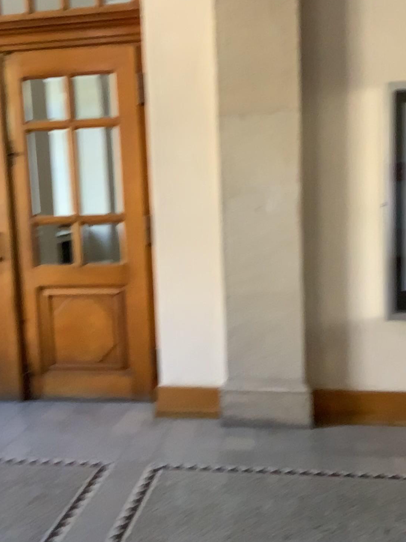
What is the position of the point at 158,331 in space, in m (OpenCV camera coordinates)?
(-0.31, 0.43, 4.26)

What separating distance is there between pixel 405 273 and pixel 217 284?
1.23m

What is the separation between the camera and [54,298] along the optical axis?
182 inches

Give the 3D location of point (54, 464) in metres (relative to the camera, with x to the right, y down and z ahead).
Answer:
(-0.88, 1.15, 3.65)

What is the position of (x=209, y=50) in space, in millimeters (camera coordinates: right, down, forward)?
(41, -1409, 3810)

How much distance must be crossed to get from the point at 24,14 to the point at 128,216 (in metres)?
1.64

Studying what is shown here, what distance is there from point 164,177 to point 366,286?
1533 millimetres

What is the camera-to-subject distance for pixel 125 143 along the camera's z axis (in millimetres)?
4369

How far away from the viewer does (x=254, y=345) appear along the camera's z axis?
13.2 ft

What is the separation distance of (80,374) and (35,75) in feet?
7.41

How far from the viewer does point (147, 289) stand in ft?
14.6

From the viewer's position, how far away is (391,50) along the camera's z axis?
3.73m

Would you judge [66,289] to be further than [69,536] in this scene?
Yes

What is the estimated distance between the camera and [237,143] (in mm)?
3856

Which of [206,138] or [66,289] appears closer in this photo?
[206,138]

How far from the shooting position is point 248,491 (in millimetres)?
3230

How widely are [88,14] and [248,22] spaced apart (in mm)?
1246

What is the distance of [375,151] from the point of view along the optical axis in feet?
12.2

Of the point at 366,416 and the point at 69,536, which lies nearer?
the point at 69,536

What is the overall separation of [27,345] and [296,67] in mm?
2867

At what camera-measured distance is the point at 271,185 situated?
3.90 m

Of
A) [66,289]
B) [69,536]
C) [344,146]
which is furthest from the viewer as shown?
[66,289]

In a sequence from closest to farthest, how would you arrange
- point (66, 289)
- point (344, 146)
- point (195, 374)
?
point (344, 146) < point (195, 374) < point (66, 289)
